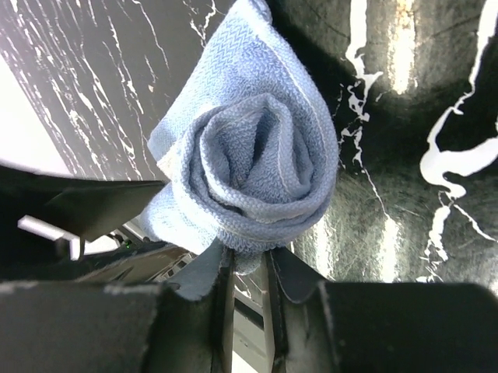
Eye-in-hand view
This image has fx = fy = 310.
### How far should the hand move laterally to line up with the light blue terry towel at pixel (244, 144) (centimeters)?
left 0.1 cm

